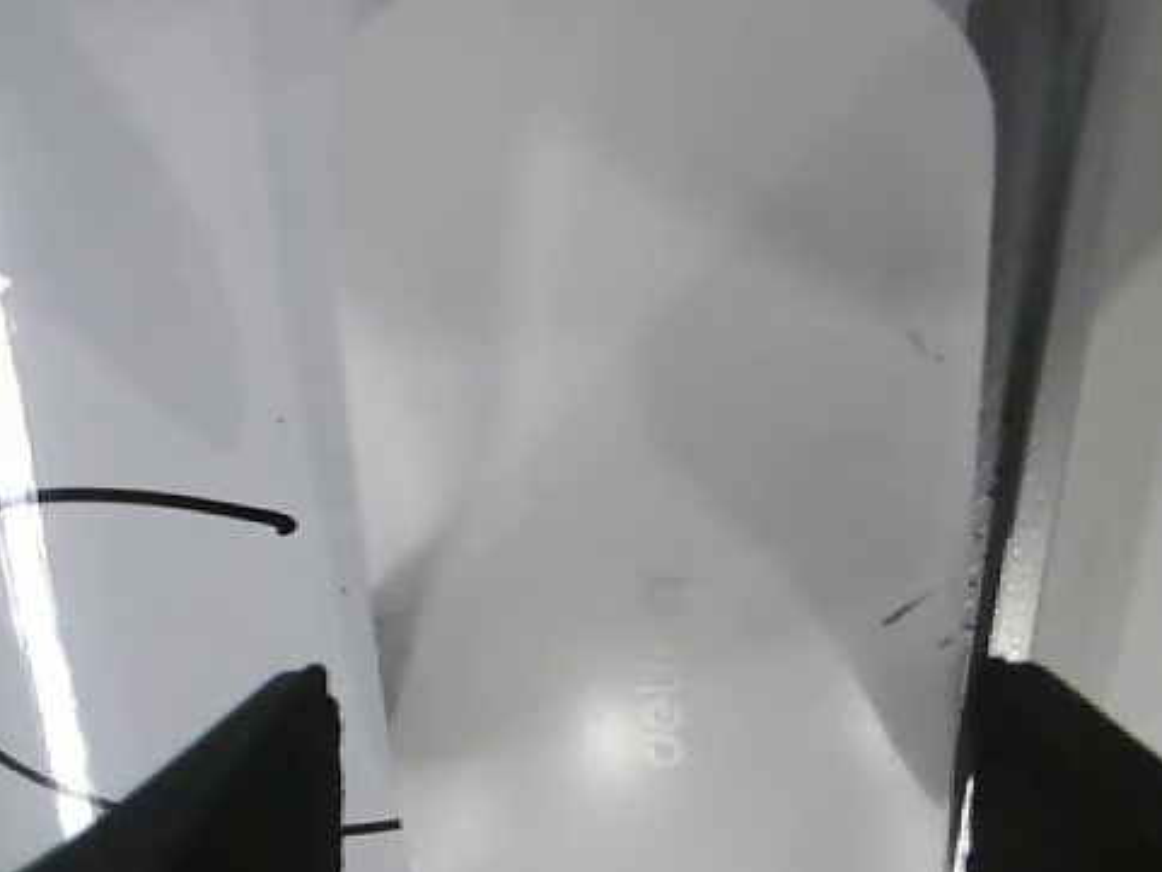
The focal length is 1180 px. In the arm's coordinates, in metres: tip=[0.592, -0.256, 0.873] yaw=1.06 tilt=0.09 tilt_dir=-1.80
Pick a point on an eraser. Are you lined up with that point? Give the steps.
Eraser: at (667, 493)
Spot straight below the gripper: (650, 727)
Error right in the image ≈ 0.001 m
Error up in the image ≈ 0.026 m
Image right, in the arm's axes = (cos(yaw), sin(yaw)) = (cos(1.06), sin(1.06)) = (0.489, 0.872)
Image up, in the arm's axes = (-sin(yaw), cos(yaw)) = (-0.872, 0.489)
Move = error right × image right + error up × image up = 0.001 × (0.489, 0.872) + 0.026 × (-0.872, 0.489) = (-0.022, 0.014) m
New position = tip + move = (0.592, -0.256) + (-0.022, 0.014) = (0.570, -0.242) m
Distance to move = √((-0.022)² + 0.014²) = 0.026 m
Lined up (within 0.02 m)? 0.026 ≥ 0.02, so no
